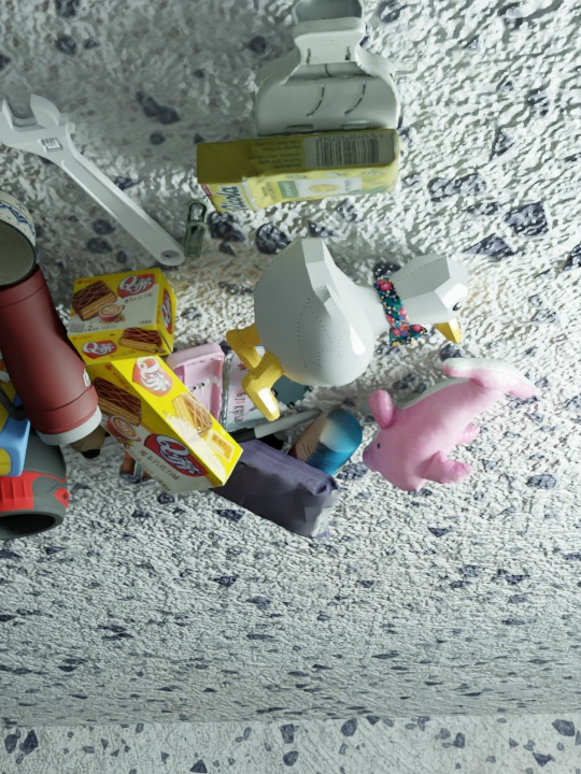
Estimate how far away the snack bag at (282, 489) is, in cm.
137.6
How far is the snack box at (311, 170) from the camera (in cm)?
90.6
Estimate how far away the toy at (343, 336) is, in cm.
106.4
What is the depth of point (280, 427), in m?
1.35
